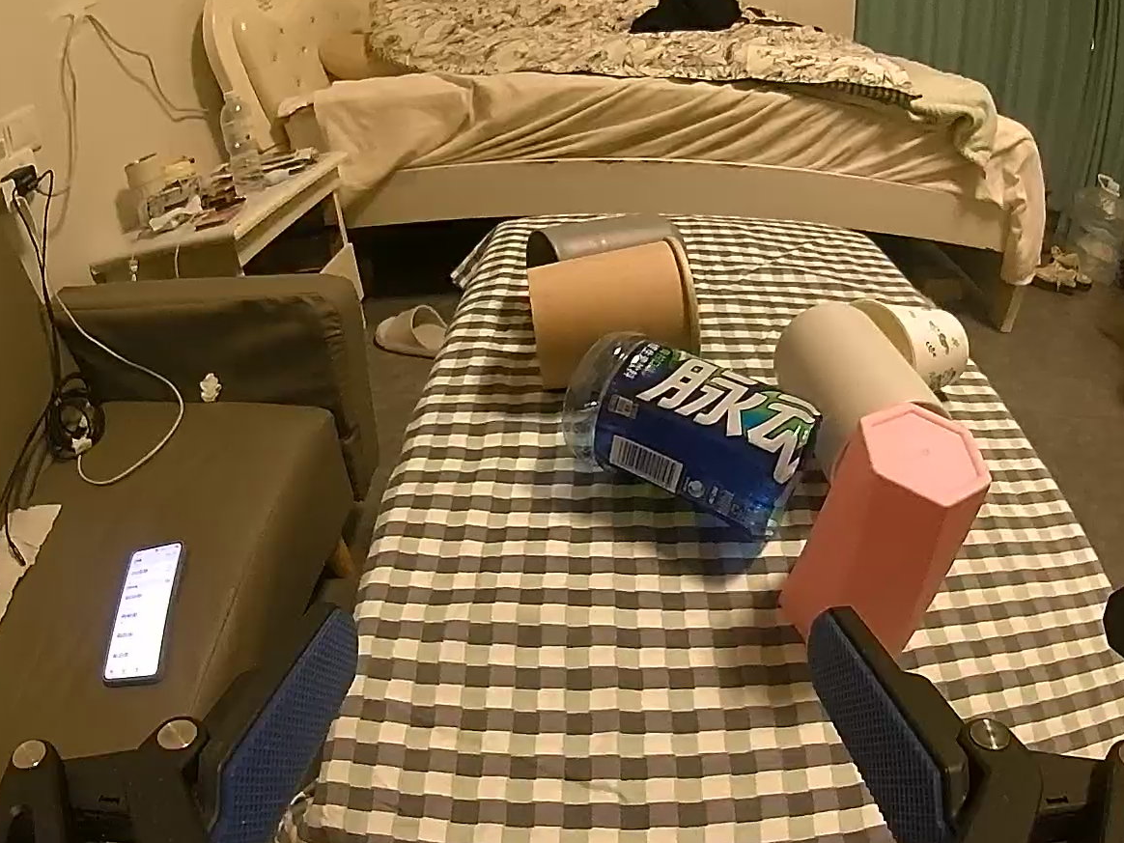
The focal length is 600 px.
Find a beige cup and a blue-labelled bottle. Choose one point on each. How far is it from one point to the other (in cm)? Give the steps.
Beige cup: pixel (933, 341), depth: about 30.6 cm
Blue-labelled bottle: pixel (708, 433), depth: about 24.3 cm
Difference in the image plane: about 16.7 cm
Depth difference = 30.6 - 24.3 = 6.3 cm
Distance = sqrt(difference in the image plane^2 + depth difference^2) = sqrt(16.7^2 + 6.3^2) = 17.8 cm
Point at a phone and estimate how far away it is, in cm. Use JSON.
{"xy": [133, 660], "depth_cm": 40.7}
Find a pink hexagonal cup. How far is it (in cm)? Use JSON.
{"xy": [912, 480], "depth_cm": 17.0}
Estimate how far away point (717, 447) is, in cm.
24.1
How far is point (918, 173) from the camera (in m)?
1.170
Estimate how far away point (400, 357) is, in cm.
131.0
